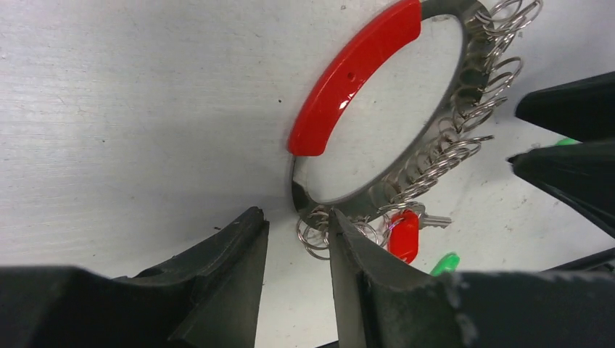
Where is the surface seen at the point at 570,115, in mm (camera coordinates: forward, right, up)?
(158, 135, 32)

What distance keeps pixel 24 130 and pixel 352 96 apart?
119 mm

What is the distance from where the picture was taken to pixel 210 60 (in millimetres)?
111

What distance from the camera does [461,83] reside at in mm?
164

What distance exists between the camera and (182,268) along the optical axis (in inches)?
2.98

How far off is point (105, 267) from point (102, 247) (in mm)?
10

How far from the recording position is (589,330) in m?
0.029

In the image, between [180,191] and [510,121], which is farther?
[510,121]

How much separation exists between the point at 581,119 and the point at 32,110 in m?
0.234

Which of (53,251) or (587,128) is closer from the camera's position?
(53,251)

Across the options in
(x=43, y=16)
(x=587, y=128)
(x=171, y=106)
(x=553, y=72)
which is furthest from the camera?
(x=553, y=72)

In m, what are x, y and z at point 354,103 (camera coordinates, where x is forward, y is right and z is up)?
(0.144, 0.022, 0.034)

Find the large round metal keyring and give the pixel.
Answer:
(435, 155)

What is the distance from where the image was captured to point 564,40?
18.1 centimetres

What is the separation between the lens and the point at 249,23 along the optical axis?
0.110 meters

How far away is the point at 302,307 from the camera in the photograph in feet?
0.660

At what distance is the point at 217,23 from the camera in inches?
4.19
